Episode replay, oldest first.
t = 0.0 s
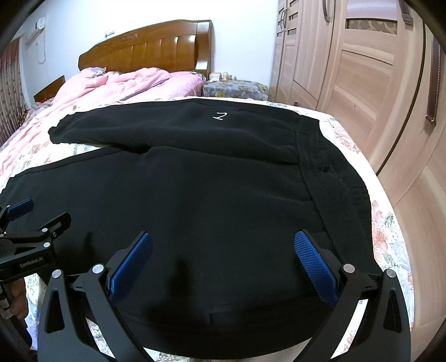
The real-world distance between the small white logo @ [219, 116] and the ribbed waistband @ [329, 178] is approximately 231 millimetres.
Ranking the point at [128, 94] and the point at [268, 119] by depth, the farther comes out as the point at [128, 94].
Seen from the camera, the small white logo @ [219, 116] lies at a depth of 319 millimetres.
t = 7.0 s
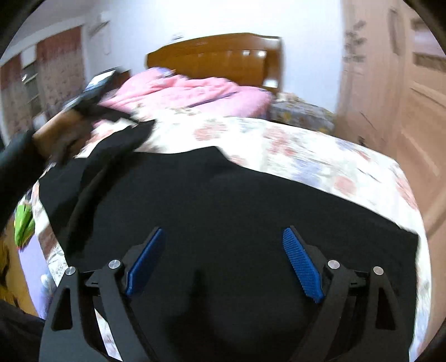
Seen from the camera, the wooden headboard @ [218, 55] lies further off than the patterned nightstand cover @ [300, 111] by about 181 millimetres.
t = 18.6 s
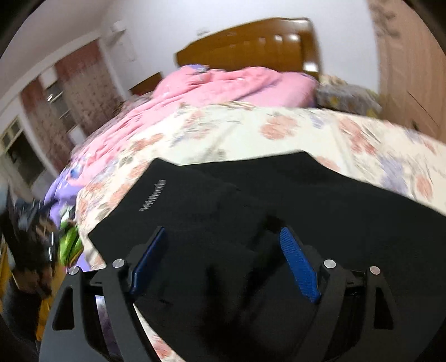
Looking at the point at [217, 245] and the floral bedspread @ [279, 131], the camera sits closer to the point at [217, 245].
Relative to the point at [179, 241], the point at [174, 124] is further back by 423 millimetres.
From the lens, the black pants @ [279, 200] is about 199 millimetres away.
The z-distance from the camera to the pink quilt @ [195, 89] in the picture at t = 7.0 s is 1150 millimetres.
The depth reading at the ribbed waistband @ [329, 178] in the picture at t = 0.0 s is 193 millimetres.
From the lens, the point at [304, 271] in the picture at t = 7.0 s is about 74 millimetres away.
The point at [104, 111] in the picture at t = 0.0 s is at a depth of 348 millimetres.
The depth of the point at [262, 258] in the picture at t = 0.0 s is 138 millimetres.
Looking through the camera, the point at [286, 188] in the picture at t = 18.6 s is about 206 millimetres away.
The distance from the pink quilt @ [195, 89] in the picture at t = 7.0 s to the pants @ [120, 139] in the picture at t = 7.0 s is 967 millimetres.
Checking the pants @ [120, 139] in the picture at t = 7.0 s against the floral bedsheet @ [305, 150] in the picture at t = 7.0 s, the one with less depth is the floral bedsheet.
